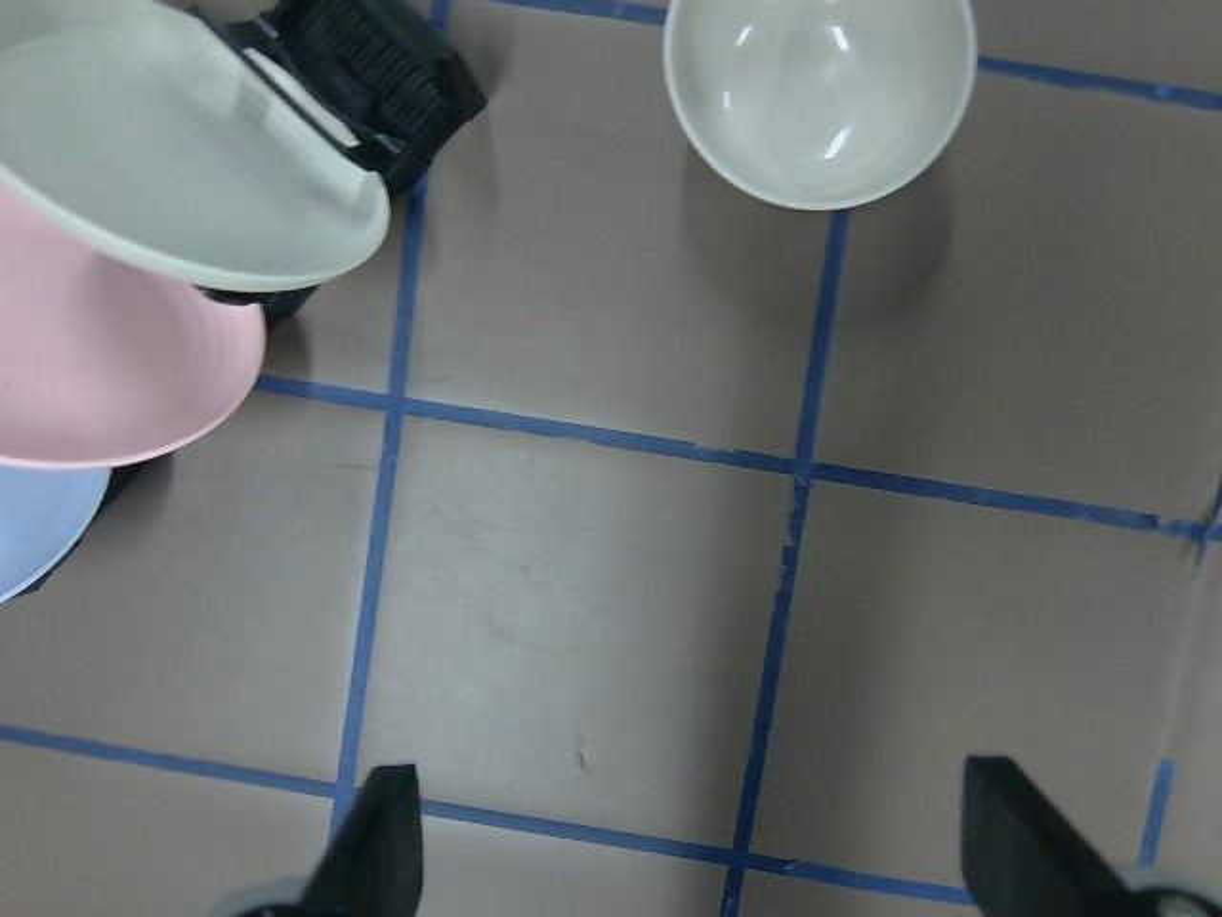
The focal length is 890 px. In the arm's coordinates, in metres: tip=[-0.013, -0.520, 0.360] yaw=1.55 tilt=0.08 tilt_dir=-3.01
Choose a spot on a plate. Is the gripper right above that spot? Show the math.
Plate: at (125, 363)
Where the gripper would land: (650, 537)
Offset right in the picture ≈ -0.271 m
Offset up in the picture ≈ 0.103 m
Picture right, in the arm's axes = (cos(yaw), sin(yaw)) = (cos(1.55), sin(1.55)) = (0.021, 1.000)
Picture up, in the arm's axes = (-sin(yaw), cos(yaw)) = (-1.000, 0.021)
Move = offset right × picture right + offset up × picture up = -0.271 × (0.021, 1.000) + 0.103 × (-1.000, 0.021) = (-0.109, -0.269) m
New position = tip + move = (-0.013, -0.520) + (-0.109, -0.269) = (-0.122, -0.789) m
Length of the move = √((-0.109)² + (-0.269)²) = 0.290 m
Lined up (within 0.02 m)? 0.290 ≥ 0.02, so no
